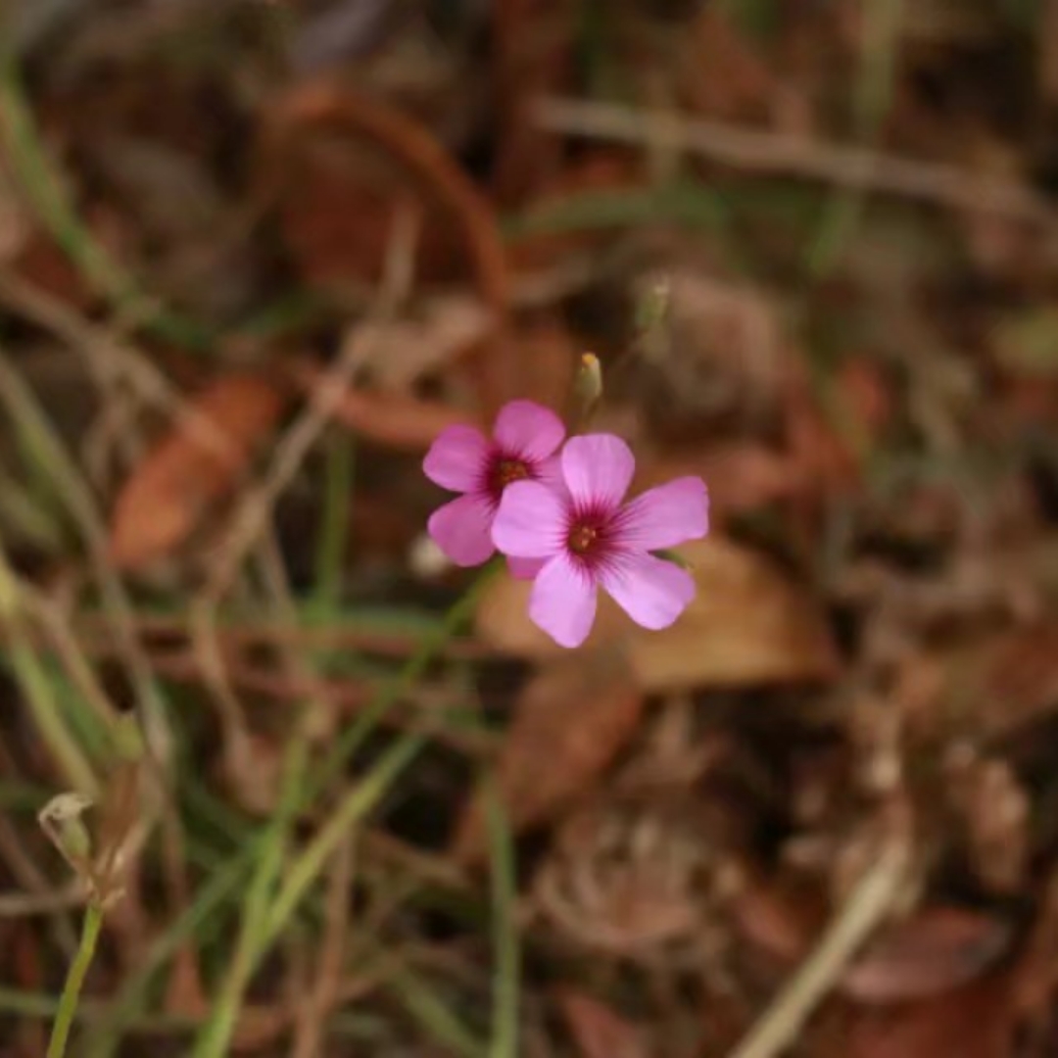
closer to viewer the spot at (585,817) vs the flower petal at (563,601) ... flower petal at (563,601)
closer: the dry brown leaf at (704,636) or the unopened bud at (587,387) ... unopened bud
measured depth of the spot at (539,313) (cm) ... 36.4
the spot at (369,622) distance to camera (cm) ... 32.8
the spot at (150,656) range from camera (cm) ... 32.3
